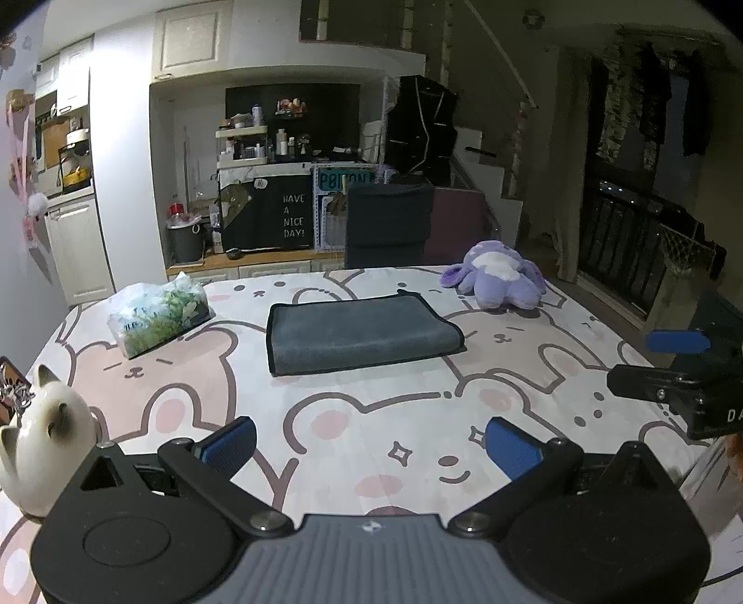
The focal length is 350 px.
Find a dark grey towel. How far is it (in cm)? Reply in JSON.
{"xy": [349, 334], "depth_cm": 55.3}
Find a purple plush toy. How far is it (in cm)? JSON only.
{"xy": [493, 271], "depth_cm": 68.5}
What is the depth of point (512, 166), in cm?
223.1
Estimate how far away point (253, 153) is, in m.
1.892
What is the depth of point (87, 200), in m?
1.559
